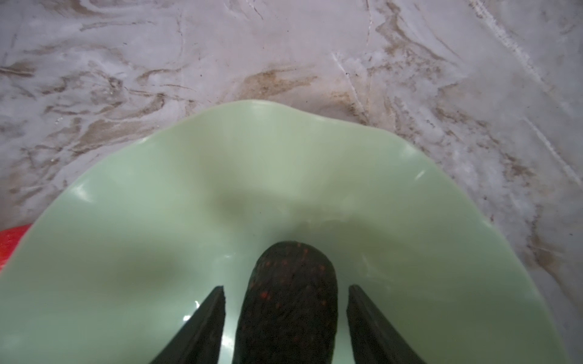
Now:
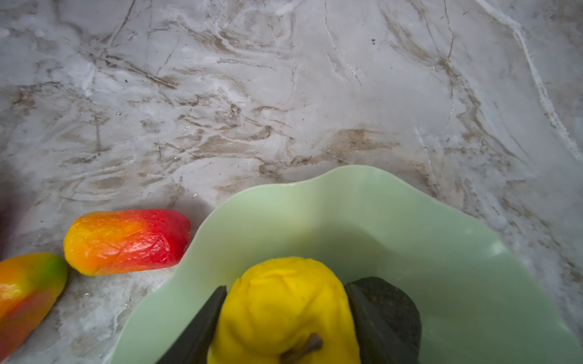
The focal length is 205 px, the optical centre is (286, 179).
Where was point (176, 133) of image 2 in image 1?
[47, 129]
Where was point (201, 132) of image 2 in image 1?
[78, 121]
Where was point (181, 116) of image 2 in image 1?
[48, 108]
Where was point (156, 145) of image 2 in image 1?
[23, 151]
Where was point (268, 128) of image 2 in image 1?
[160, 96]
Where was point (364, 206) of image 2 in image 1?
[255, 151]
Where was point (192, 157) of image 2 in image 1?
[74, 154]
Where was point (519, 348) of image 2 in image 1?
[449, 260]
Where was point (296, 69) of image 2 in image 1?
[182, 17]
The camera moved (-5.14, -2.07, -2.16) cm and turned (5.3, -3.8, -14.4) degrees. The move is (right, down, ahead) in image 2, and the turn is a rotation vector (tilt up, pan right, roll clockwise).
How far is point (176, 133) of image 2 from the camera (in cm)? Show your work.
Match in image 1: (47, 129)
Lens distortion: small
With the camera's turn undone = (47, 129) rotated by (-5.3, 3.8, 14.4) degrees = (98, 101)
Disparity in x = 98 - 176 = -78 px
Pixels from centre = 98 - 286 = -188 px
Depth = (focal length * move right - pixels from centre * move ahead) / disparity = (205 * (-5.14) - (-188) * (-2.16)) / (-78) = (-1053.7 - 406.08) / (-78) = -1459.78 / (-78) = 18.7 cm
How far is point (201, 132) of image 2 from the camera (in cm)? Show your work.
Match in image 1: (78, 121)
Lens distortion: small
With the camera's turn undone = (78, 121) rotated by (-5.3, 3.8, 14.4) degrees = (126, 100)
Disparity in x = 126 - 201 = -75 px
Pixels from centre = 126 - 286 = -160 px
Depth = (focal length * move right - pixels from centre * move ahead) / disparity = (205 * (-5.14) - (-160) * (-2.16)) / (-75) = (-1053.7 - 345.6) / (-75) = -1399.3 / (-75) = 18.7 cm
